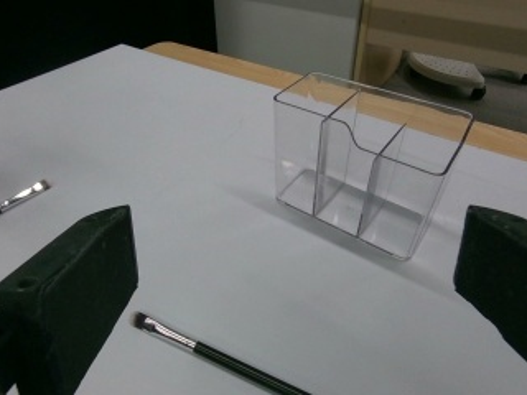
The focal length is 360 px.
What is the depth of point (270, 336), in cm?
23.1
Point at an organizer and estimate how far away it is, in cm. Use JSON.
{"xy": [376, 125], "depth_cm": 28.5}
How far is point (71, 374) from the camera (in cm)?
6.5
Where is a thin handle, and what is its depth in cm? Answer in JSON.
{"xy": [203, 349], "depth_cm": 22.2}
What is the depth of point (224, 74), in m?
0.54
